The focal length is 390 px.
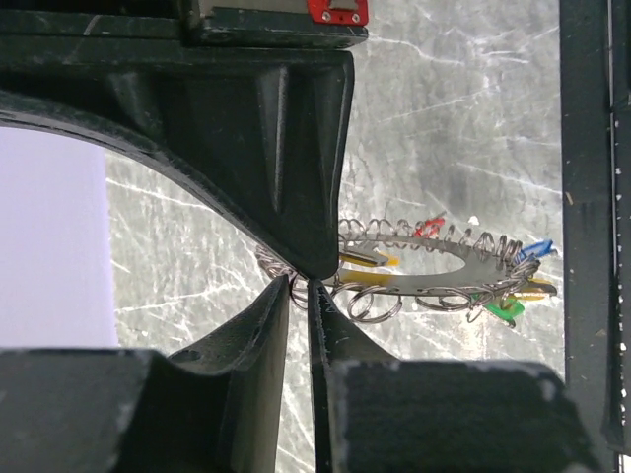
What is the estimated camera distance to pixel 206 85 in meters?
0.109

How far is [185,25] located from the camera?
9.2 centimetres

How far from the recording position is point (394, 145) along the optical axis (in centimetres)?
40.5

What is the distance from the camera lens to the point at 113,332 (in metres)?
0.725

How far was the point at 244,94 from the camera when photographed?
0.115 metres

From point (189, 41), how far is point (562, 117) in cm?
34.2

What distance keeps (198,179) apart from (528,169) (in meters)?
0.323

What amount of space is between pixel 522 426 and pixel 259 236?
10.8cm

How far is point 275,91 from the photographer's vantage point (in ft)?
0.375

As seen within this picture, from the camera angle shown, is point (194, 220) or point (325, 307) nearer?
point (325, 307)

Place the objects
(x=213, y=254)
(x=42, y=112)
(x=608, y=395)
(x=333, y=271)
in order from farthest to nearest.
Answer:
(x=213, y=254) → (x=608, y=395) → (x=333, y=271) → (x=42, y=112)

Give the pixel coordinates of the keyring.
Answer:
(444, 264)

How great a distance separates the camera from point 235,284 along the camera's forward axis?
54.3 cm

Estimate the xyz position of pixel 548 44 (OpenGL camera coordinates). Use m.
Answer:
(0.200, 0.166, -0.326)

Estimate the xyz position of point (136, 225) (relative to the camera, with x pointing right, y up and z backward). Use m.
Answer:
(-0.306, 0.024, -0.661)

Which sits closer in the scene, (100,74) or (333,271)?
(100,74)

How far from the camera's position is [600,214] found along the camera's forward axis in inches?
12.46

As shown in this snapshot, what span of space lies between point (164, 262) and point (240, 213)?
55.1 centimetres
